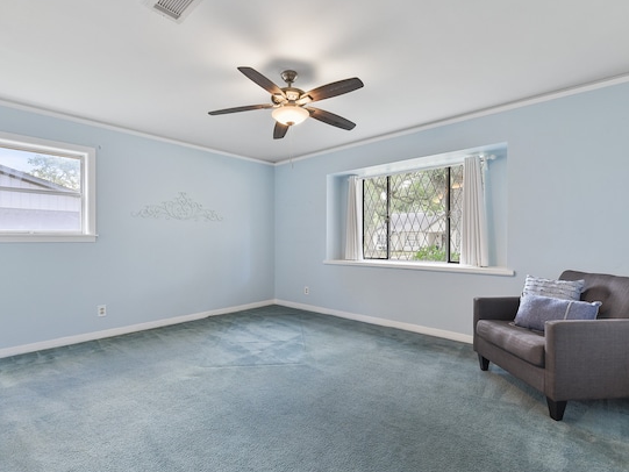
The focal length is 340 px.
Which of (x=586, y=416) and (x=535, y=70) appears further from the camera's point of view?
(x=535, y=70)

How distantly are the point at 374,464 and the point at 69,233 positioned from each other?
382 cm

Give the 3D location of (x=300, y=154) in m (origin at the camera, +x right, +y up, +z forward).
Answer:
(-0.22, 1.29, 5.38)

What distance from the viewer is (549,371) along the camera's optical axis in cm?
212

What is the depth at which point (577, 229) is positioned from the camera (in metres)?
3.06

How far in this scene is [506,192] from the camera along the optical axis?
372 cm

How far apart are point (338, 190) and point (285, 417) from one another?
3.74 m

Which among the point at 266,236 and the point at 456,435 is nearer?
the point at 456,435

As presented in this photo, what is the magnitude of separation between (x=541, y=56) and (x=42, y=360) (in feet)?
16.3

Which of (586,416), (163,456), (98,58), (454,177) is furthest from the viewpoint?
(454,177)

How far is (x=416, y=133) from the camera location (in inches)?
164

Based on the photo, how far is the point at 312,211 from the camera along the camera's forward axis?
5386 millimetres

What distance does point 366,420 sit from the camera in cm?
216

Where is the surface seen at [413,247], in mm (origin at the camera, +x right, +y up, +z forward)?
(1361, -151, 4717)

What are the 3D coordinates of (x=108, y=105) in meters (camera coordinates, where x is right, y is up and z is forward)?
(-2.08, 1.32, 3.46)

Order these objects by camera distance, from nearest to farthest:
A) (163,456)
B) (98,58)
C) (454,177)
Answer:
(163,456) < (98,58) < (454,177)

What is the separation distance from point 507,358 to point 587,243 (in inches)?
54.1

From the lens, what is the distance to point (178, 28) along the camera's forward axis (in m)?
2.20

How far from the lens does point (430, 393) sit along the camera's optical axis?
8.26 ft

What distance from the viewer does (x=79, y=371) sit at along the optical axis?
297 centimetres

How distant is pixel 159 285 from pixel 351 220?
9.20 feet

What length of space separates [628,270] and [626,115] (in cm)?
128
